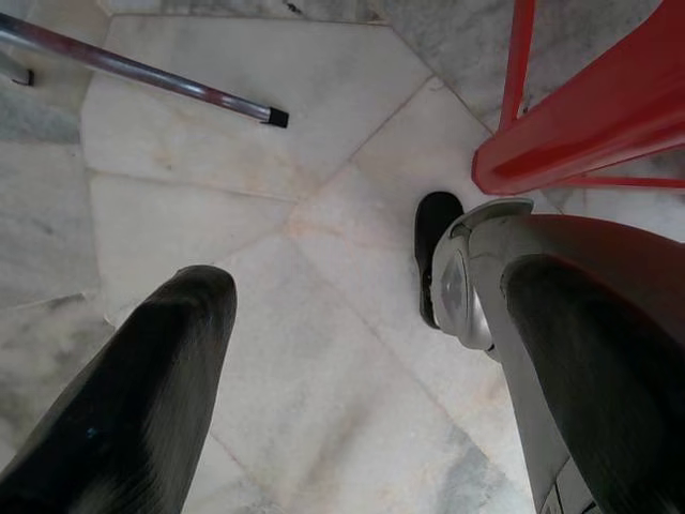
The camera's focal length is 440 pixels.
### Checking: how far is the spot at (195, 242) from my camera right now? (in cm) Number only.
64.4

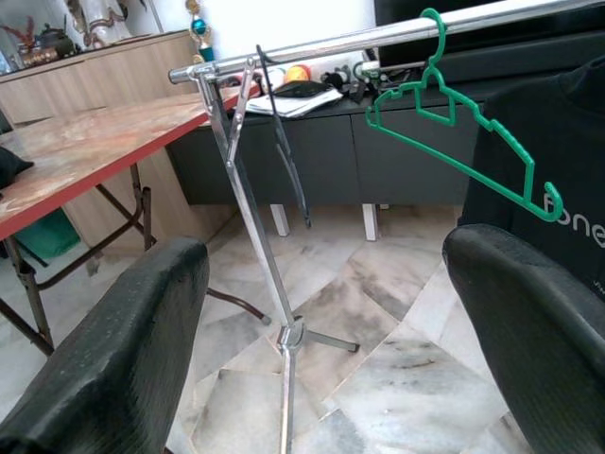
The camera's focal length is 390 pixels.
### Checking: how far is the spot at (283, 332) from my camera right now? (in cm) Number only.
80.0

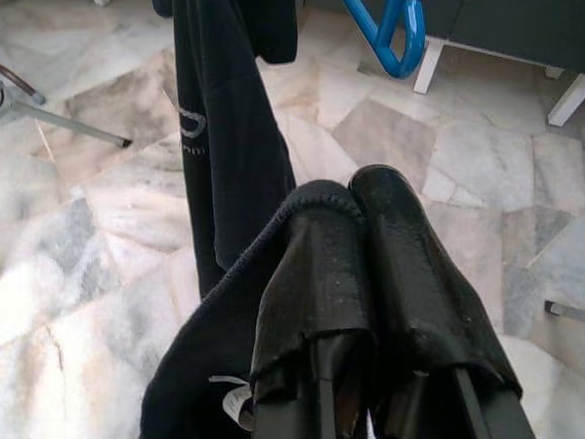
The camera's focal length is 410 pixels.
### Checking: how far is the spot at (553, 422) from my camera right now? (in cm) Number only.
77.1

